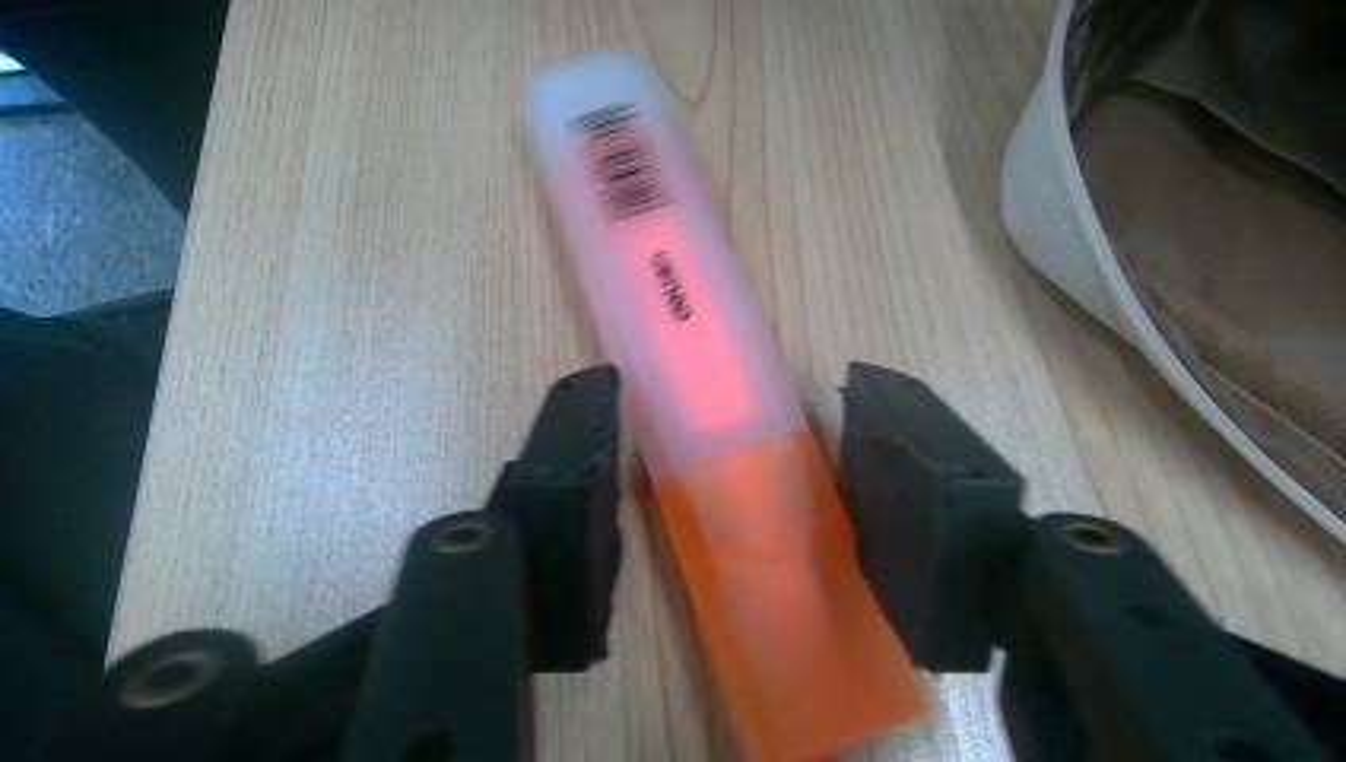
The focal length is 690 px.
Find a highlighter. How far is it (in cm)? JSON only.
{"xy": [814, 674], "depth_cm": 7.9}
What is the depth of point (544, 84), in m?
0.13
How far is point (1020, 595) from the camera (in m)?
0.07
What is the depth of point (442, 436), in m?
0.11
